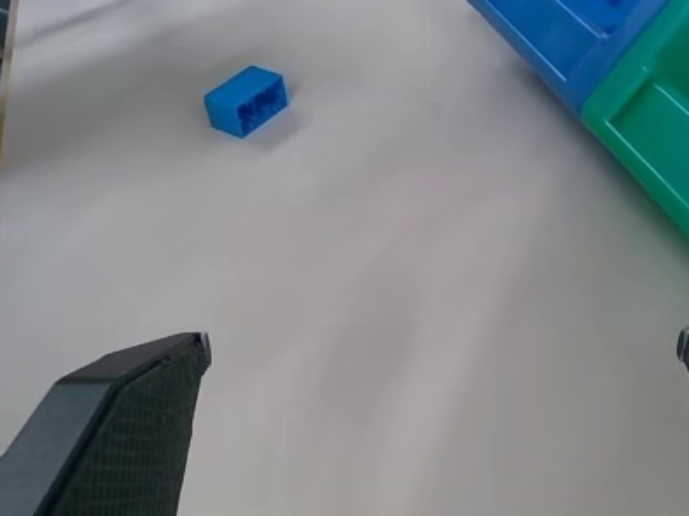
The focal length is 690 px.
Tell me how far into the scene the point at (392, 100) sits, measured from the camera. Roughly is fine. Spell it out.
twelve inches
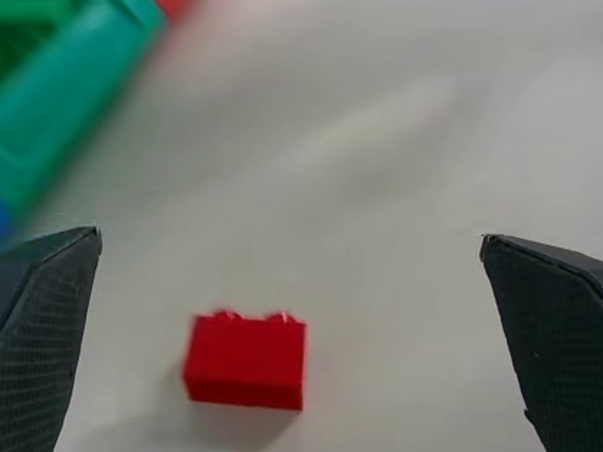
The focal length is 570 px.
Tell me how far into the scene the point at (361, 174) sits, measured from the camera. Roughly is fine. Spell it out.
eight inches
